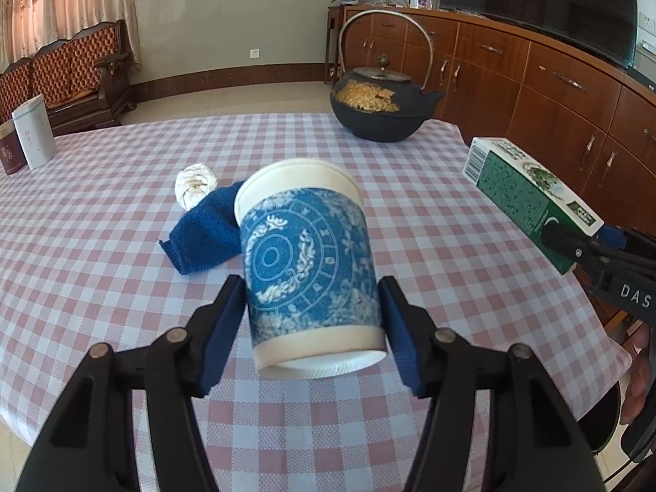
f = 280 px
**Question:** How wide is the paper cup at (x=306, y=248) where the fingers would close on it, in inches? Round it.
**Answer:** ~2 in

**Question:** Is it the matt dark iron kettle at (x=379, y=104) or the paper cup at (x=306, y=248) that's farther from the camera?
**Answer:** the matt dark iron kettle

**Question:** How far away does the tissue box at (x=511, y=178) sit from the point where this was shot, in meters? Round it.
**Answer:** ~0.17 m

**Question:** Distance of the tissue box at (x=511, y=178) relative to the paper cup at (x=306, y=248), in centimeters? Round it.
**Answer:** ~17 cm

